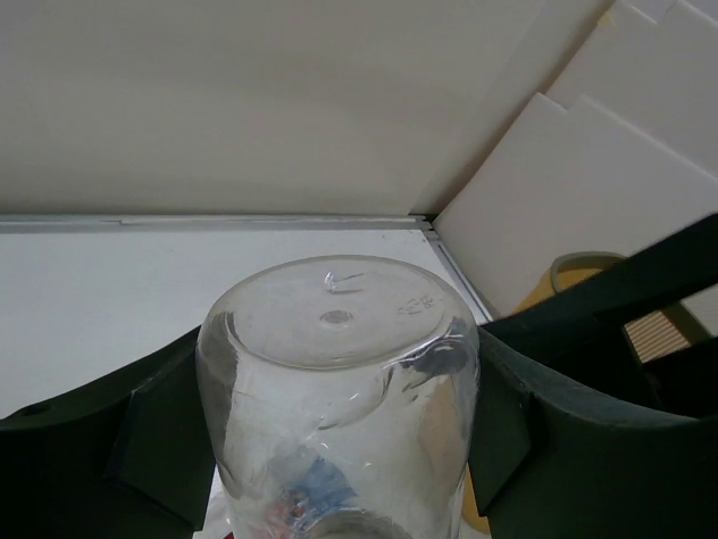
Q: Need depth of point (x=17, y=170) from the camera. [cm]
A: 55.6
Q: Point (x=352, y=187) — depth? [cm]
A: 85.1
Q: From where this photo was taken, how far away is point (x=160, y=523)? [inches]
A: 3.6
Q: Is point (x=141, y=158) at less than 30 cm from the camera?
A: no
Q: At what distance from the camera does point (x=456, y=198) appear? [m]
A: 0.993
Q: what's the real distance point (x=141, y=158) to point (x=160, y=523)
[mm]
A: 620
